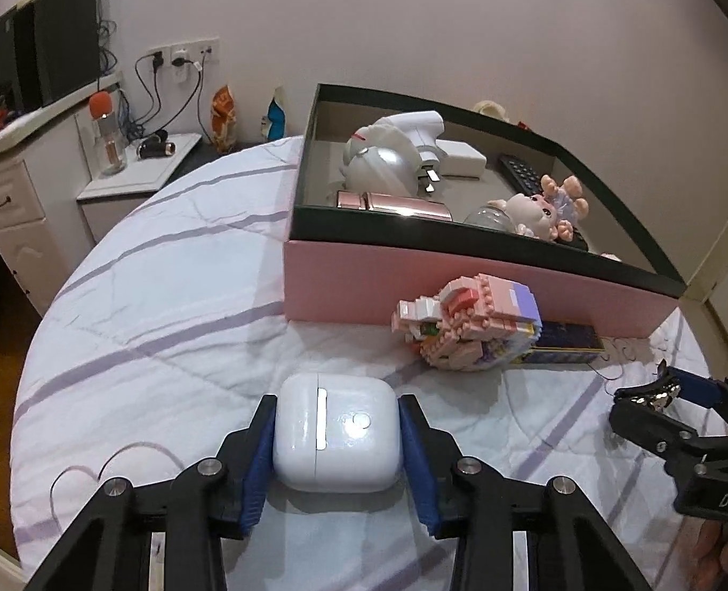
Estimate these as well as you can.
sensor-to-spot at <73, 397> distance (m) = 0.093
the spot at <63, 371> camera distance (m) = 0.099
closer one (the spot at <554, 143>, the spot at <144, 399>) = spot at <144, 399>
